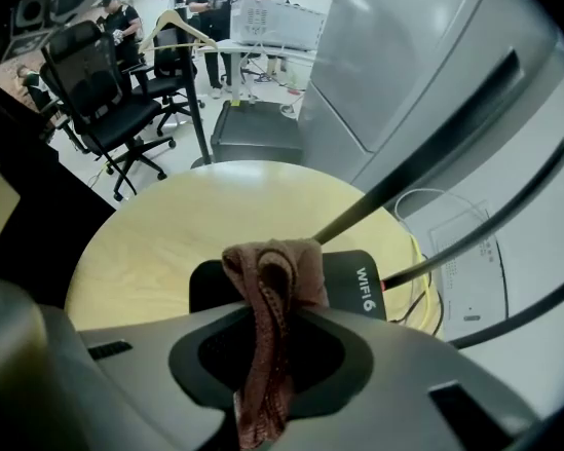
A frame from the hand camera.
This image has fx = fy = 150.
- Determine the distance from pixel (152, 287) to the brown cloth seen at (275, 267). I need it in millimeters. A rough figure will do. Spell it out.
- One hundred fifty millimetres
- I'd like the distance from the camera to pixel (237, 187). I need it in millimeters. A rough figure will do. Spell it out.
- Two hundred two millimetres
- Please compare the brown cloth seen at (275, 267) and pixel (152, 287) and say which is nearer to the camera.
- The brown cloth seen at (275, 267)
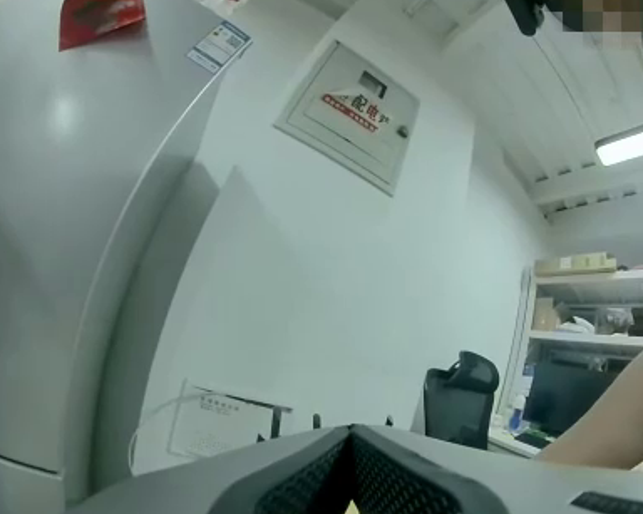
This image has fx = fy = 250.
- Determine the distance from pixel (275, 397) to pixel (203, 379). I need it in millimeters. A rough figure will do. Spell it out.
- Two hundred two millimetres
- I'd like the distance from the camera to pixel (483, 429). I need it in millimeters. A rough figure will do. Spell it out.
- Eight hundred seventy-four millimetres
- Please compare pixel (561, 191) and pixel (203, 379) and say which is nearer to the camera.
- Pixel (203, 379)
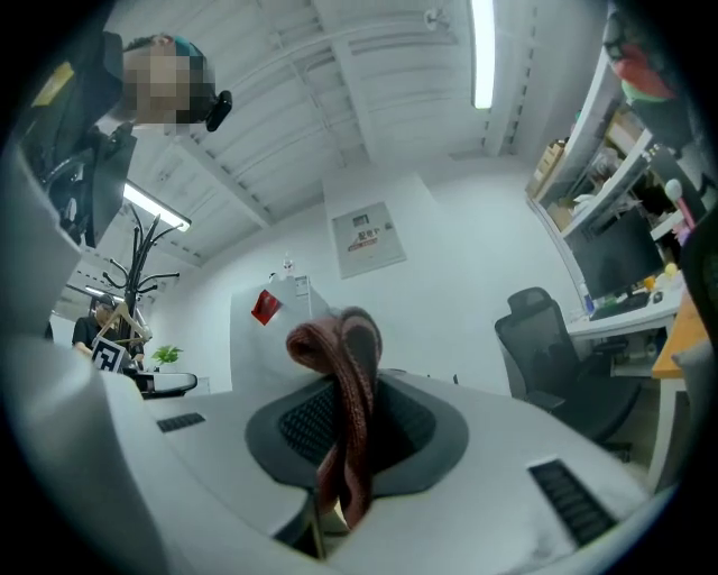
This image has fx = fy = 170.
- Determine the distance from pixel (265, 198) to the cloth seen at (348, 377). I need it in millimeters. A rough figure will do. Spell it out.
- Two thousand two hundred eighty-one millimetres
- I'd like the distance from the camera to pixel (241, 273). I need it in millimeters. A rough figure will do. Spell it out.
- One thousand eight hundred two millimetres
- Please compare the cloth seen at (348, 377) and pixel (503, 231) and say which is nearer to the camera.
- The cloth seen at (348, 377)
